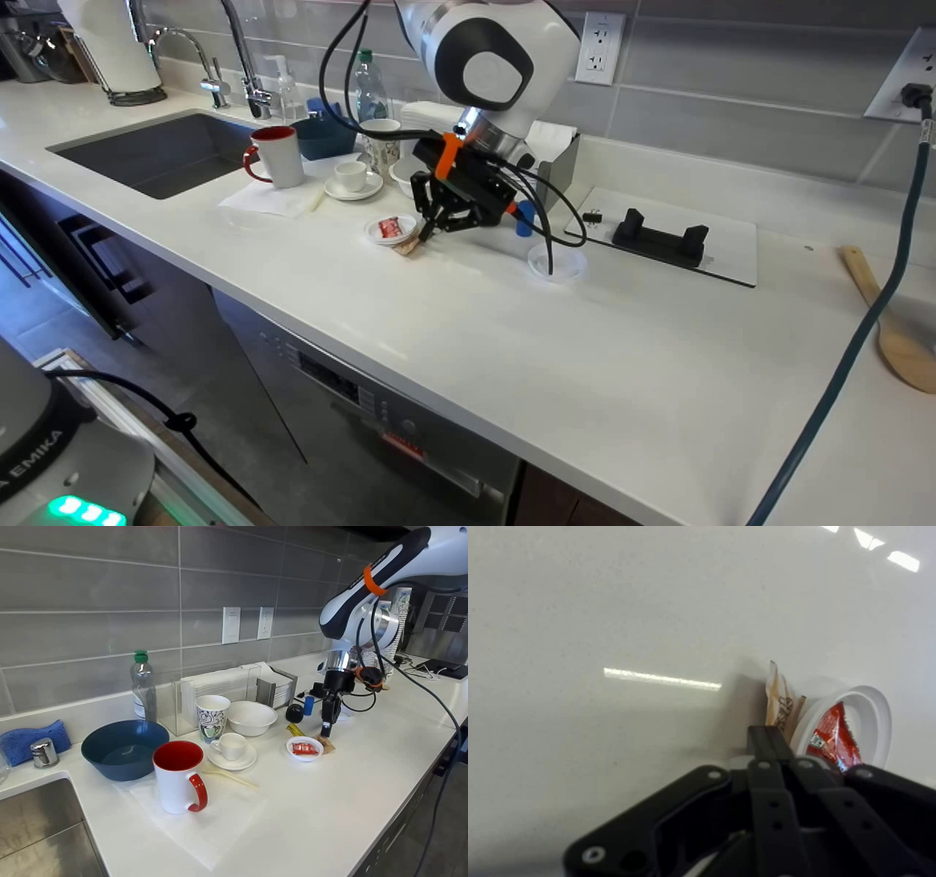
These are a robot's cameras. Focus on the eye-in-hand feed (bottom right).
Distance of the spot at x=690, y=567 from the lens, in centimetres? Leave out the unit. 16.4
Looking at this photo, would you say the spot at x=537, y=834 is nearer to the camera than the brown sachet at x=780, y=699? yes
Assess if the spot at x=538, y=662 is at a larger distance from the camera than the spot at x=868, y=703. no
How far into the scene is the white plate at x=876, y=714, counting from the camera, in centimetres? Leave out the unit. 22.7
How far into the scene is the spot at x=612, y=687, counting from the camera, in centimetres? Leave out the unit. 15.6
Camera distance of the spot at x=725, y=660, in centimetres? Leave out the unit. 18.2
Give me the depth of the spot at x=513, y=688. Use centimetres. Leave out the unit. 13.7
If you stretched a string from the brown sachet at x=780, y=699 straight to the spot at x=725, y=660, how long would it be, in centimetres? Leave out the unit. 3.7
